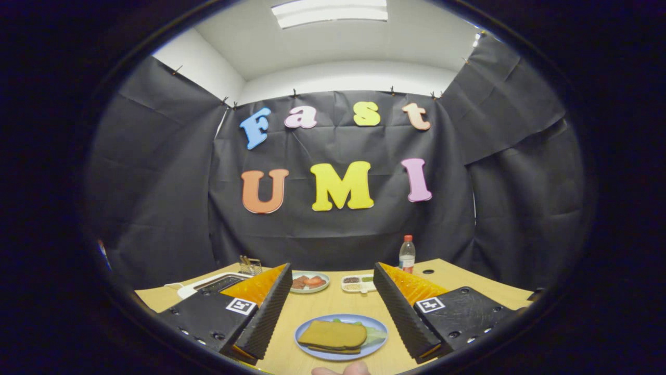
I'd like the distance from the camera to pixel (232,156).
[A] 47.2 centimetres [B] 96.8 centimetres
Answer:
B
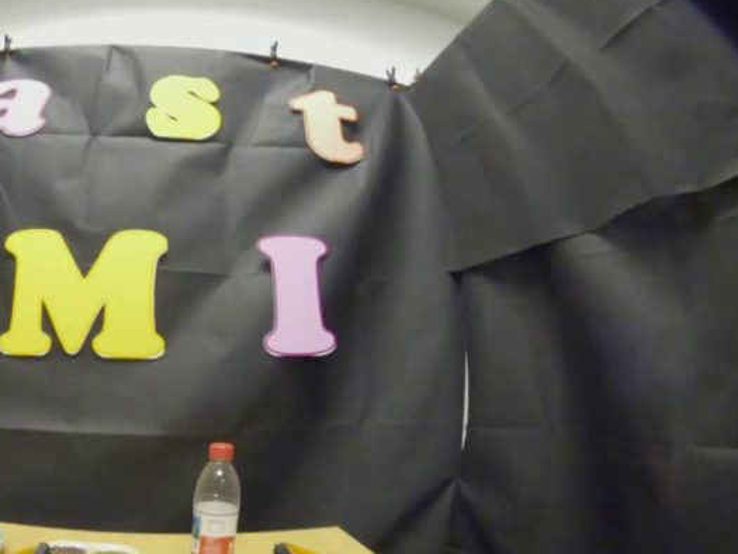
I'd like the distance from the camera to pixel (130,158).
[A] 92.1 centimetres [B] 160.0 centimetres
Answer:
A
